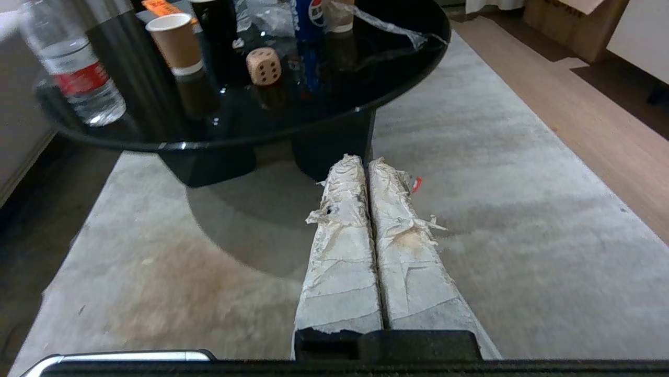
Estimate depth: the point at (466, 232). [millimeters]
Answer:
~876 millimeters.
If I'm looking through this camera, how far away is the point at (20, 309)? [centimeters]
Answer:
~82.5 centimeters.
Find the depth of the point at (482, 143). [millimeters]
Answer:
~1120 millimeters.
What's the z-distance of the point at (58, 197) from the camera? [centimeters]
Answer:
~109.8 centimeters.
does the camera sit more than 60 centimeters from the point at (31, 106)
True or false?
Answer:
True.
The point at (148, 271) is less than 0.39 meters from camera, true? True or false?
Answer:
False.
